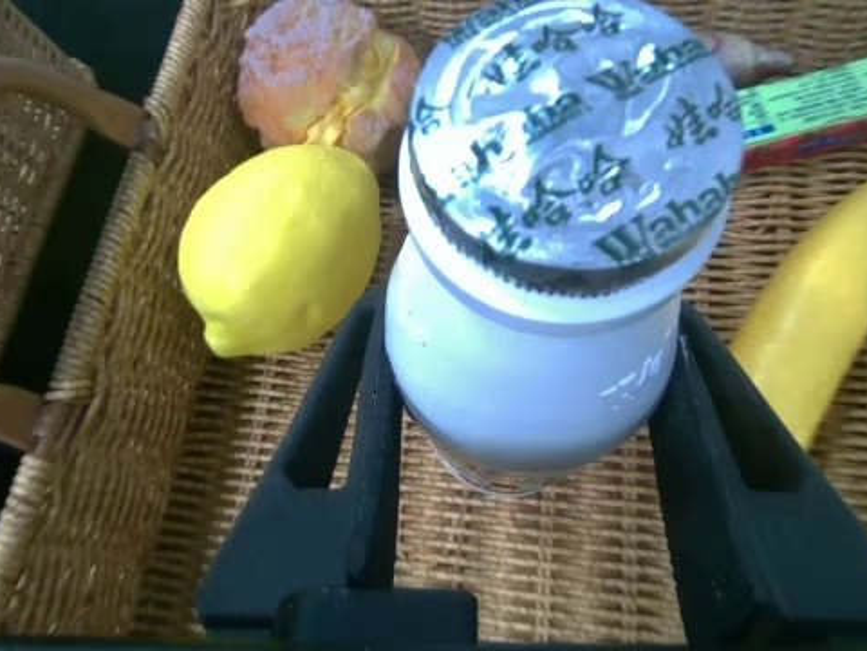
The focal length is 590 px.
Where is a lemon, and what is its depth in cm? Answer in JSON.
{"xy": [279, 245], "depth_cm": 19.3}
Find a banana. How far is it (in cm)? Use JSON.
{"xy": [860, 270], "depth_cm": 19.4}
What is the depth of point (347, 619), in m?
0.07
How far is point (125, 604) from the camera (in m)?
0.20
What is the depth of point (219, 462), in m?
0.23
